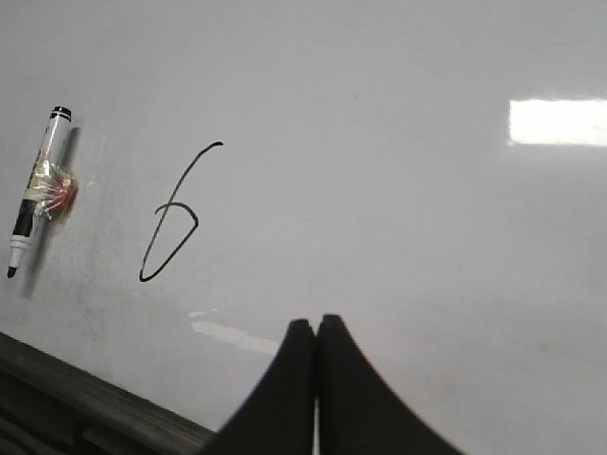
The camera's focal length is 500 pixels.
| point [131, 249] distance to camera | 14.0 in. |
| point [562, 339] distance from point [525, 262] | 1.4 in. |
| point [74, 389] or point [525, 262] nearer camera | Point [525, 262]. |
| point [510, 365] or point [331, 203] farther away | Point [331, 203]. |
| estimated depth of point [138, 69] | 16.4 in. |
